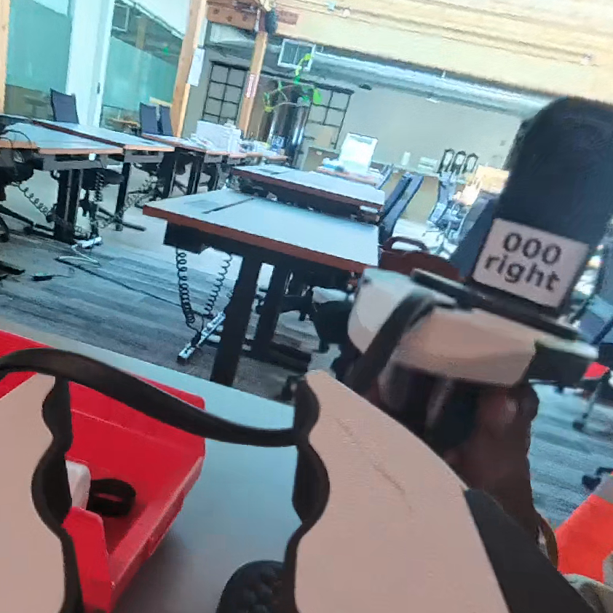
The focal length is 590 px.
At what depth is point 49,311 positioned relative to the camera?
2.904 metres

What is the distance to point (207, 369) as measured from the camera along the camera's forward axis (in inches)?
109.01

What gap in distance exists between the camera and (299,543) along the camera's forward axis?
0.079 m

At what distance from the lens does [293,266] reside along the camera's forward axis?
1.939m
